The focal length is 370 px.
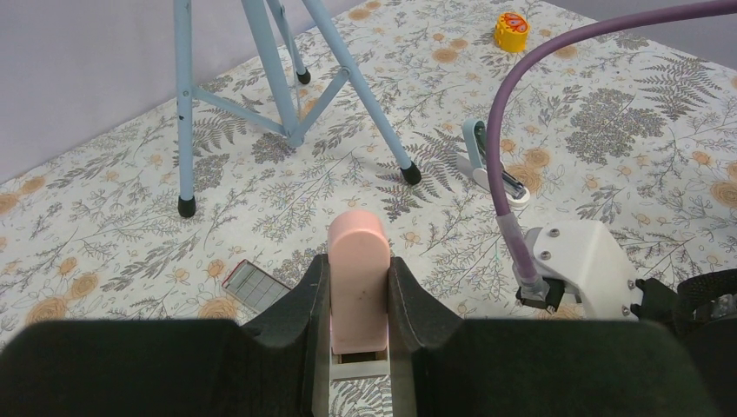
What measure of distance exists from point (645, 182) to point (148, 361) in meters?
0.52

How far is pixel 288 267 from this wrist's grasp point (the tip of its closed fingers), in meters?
0.26

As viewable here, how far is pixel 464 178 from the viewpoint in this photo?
44.5cm

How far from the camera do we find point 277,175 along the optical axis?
0.47 m

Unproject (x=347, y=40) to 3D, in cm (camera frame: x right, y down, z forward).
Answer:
(-3.9, -29.4, 63.6)

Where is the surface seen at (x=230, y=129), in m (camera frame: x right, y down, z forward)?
(-0.197, -0.118, 0.526)

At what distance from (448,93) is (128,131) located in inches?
18.45

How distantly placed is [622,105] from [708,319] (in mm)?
399

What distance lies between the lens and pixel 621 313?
218 mm

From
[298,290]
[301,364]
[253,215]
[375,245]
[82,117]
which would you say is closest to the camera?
[301,364]

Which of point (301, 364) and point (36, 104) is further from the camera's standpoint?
point (36, 104)

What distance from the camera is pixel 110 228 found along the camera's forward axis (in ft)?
1.44

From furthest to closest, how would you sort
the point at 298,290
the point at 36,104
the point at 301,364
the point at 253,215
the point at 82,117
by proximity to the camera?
the point at 82,117
the point at 36,104
the point at 253,215
the point at 298,290
the point at 301,364

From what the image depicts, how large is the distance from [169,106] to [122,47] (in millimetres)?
95

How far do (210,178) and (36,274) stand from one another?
0.21 meters

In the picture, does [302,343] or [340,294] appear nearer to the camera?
[302,343]

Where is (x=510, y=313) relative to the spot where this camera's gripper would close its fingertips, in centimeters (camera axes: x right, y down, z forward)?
(13.3, 7.6, 19.9)

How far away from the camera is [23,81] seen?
1.480 feet

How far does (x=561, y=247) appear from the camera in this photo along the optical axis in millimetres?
219

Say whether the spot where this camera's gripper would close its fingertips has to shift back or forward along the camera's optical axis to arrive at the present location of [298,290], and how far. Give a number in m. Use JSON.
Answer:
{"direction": "back", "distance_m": 0.046}

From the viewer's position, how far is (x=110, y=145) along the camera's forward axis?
1.723 feet

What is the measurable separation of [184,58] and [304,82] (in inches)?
10.09

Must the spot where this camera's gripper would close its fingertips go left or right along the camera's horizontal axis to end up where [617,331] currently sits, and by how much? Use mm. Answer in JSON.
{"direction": "right", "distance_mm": 25}

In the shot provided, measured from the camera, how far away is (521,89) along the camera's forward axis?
0.53 metres

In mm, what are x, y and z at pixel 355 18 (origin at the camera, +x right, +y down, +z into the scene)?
(-28, -352, 675)

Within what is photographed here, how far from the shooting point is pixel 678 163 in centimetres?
43.4

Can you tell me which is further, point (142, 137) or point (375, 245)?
point (142, 137)
